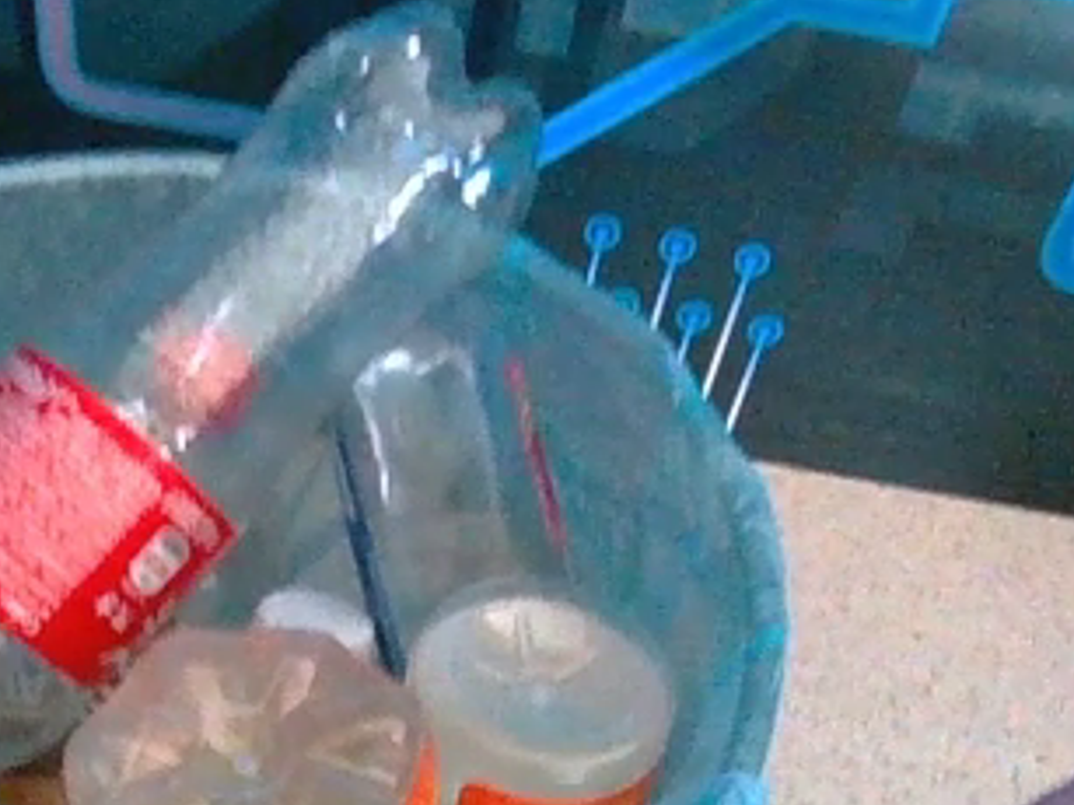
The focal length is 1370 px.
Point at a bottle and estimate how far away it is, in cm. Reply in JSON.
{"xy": [92, 484], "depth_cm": 26.7}
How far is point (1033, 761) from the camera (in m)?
0.63
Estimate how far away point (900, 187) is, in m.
0.62
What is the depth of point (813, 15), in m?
0.57
